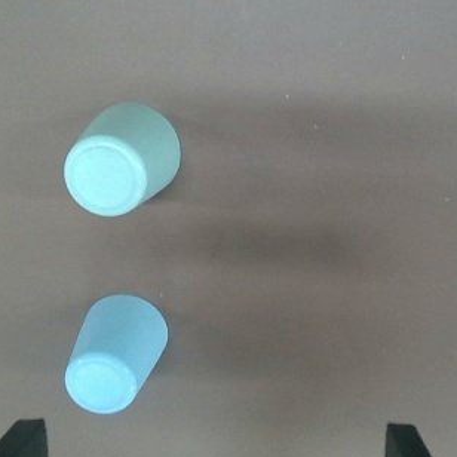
At full length, the blue cup at (123, 336) measures close to 10 centimetres.
The blue cup at (123, 336) measures 6 centimetres across.
